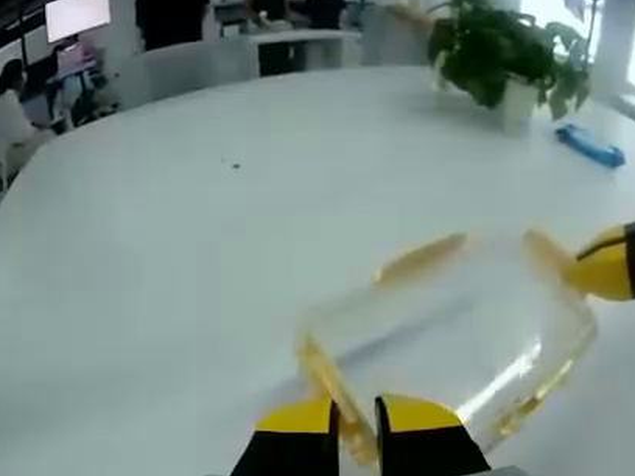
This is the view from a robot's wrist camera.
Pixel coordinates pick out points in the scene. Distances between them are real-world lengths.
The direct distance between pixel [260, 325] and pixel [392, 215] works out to 19.6 cm.
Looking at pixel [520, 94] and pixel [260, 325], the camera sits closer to pixel [260, 325].
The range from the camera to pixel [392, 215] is 36.8 cm.
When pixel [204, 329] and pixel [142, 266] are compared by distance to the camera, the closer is pixel [204, 329].
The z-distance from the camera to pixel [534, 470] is 14.1 cm.
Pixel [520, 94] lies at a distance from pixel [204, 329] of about 65.8 cm.
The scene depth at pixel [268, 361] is 23.3 cm.
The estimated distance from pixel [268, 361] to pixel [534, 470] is 20.7 cm.
